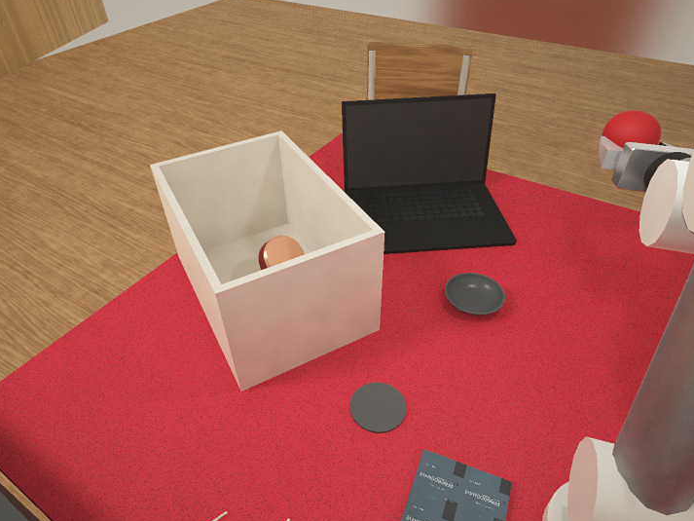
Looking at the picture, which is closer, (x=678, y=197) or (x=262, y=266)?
(x=678, y=197)

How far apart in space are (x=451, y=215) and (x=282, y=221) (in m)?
0.379

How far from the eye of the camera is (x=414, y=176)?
3.868 feet

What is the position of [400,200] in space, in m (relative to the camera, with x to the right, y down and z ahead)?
(0.126, -0.142, 1.152)

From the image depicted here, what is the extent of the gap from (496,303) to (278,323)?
0.415m

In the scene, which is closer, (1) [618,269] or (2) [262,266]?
(2) [262,266]

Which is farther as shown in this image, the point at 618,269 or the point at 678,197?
the point at 618,269

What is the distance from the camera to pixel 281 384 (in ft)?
2.573

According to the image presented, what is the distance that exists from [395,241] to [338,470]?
1.659 ft

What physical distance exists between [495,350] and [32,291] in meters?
2.101

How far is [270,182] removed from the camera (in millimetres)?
1017

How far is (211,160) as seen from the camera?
3.025 ft

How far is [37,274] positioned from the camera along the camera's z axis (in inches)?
87.62

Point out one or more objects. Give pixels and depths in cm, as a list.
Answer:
- laptop (423, 170): 117.4 cm
- bowl (474, 294): 92.8 cm
- coaster (378, 407): 74.7 cm

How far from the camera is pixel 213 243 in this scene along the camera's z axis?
3.396 ft

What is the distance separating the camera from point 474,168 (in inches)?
46.58

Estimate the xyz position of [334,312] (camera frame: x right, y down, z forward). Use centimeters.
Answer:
(-2.0, 8.2, 77.5)

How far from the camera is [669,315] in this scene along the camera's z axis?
89.0cm
